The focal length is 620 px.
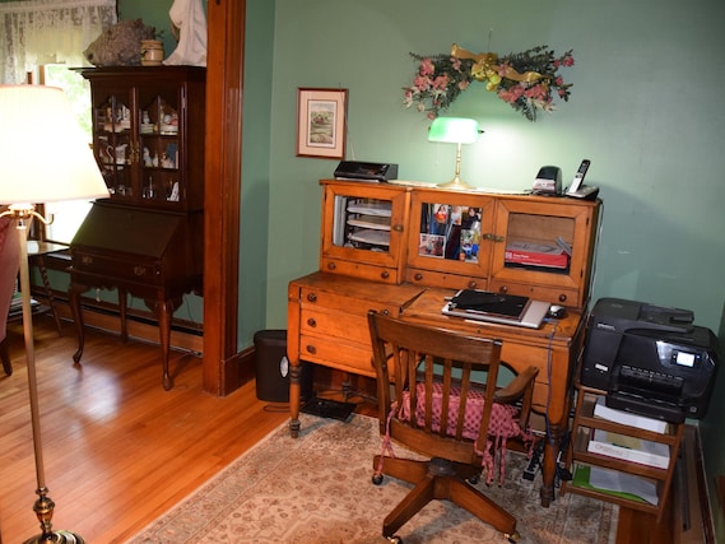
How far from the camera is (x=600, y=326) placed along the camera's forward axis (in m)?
2.48

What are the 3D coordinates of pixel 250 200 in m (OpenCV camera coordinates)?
(-0.64, -0.41, 3.53)

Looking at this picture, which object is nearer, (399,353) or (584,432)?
(399,353)

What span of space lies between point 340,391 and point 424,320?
1.20m

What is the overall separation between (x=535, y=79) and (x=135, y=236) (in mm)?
2358

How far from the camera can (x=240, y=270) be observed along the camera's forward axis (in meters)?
3.54

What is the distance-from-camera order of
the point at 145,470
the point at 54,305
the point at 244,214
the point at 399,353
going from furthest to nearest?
the point at 54,305
the point at 244,214
the point at 145,470
the point at 399,353

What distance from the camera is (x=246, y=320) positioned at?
12.1 ft

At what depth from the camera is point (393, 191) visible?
2.94m

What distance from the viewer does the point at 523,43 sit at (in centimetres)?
294

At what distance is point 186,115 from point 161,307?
1.11 m

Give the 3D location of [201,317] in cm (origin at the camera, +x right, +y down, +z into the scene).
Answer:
(-108, 31, 411)

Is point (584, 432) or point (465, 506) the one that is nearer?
point (465, 506)

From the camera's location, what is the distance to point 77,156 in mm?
1808

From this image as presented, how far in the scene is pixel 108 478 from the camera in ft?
8.73

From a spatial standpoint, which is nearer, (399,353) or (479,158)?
(399,353)

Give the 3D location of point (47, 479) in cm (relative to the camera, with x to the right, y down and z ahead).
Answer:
(-135, 89, 261)

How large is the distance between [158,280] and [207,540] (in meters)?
1.63

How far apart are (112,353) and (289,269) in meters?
1.38

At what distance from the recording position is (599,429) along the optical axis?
2.62 metres

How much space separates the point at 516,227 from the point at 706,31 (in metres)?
1.14

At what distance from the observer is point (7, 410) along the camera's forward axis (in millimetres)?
3187

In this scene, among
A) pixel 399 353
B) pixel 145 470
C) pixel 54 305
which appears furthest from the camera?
pixel 54 305
